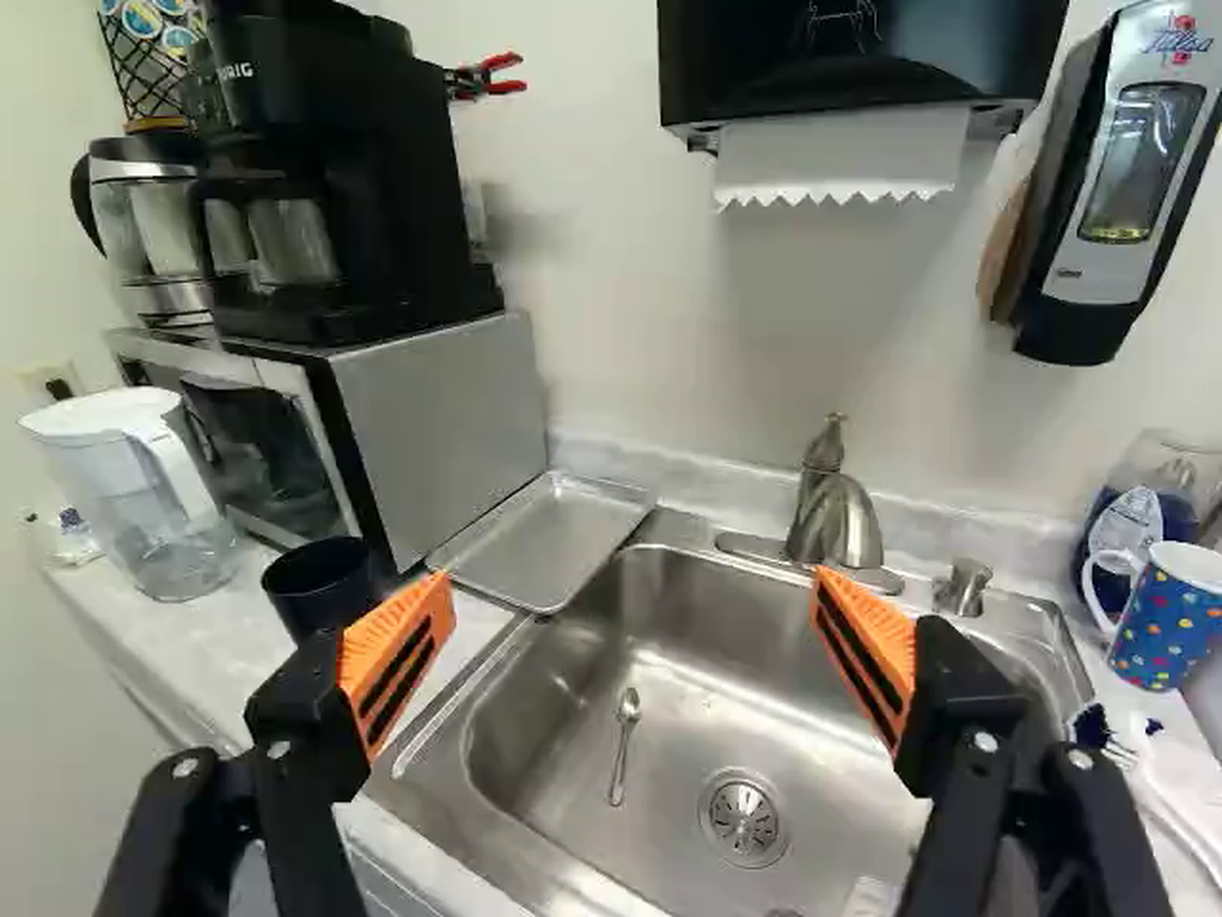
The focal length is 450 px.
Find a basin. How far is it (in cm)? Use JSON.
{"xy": [659, 719], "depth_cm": 65.0}
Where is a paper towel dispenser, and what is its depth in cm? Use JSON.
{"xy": [860, 58], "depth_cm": 32.1}
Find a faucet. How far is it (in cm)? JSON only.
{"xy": [835, 512], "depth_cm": 43.5}
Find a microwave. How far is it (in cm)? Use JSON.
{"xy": [382, 440], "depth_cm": 52.7}
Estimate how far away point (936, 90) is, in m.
0.313
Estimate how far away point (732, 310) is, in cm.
64.7
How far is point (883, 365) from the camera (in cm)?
59.3
